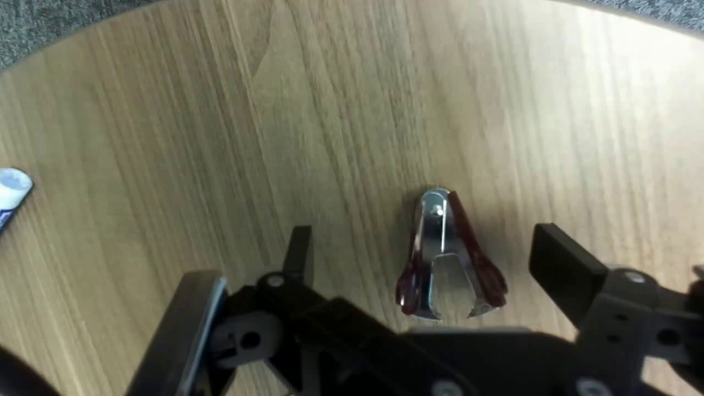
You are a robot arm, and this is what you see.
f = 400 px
Any staple remover in view? Format: JSON
Answer: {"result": true}
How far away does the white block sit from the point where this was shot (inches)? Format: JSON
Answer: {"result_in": null}
What's the range from the camera to pixel (x=555, y=315) (inches)? Format: JSON
Answer: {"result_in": 8.2}
